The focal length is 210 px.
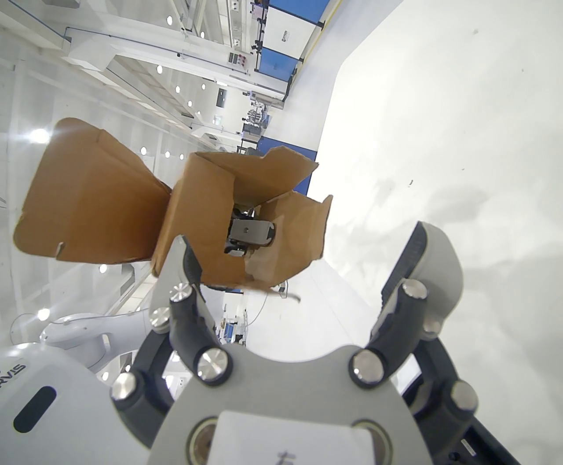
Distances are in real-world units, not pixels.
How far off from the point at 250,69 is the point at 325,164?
5.655 m

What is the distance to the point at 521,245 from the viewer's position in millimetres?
182

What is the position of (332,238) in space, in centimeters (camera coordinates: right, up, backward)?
(10.6, -3.2, -51.4)

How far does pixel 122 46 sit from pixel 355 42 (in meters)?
4.241

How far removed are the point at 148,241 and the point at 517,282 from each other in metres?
0.312

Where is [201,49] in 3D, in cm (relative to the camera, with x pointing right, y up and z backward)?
(-187.9, 377.6, -433.0)

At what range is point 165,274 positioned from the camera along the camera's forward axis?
0.318 ft

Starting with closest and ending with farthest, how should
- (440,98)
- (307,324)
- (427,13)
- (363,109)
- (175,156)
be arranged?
1. (440,98)
2. (427,13)
3. (363,109)
4. (307,324)
5. (175,156)

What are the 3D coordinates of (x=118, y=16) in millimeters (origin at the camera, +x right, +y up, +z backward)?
(-3180, 3867, -3450)

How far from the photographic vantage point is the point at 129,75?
453.1 cm

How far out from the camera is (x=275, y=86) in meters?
5.065

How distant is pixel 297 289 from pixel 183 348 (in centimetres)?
275.5

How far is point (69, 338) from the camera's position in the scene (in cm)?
38.0

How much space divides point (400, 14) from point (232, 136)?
6518 millimetres

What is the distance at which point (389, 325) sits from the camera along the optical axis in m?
0.064

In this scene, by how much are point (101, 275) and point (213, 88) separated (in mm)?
5773

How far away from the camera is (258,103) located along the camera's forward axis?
585.3cm

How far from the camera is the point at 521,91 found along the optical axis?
0.656ft

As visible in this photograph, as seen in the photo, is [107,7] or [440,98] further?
[107,7]

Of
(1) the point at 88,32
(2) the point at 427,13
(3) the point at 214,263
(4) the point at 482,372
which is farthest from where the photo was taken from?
(1) the point at 88,32

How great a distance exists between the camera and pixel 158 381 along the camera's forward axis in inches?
2.75

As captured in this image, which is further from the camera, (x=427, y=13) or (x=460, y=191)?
(x=427, y=13)

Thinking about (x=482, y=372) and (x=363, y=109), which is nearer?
(x=482, y=372)
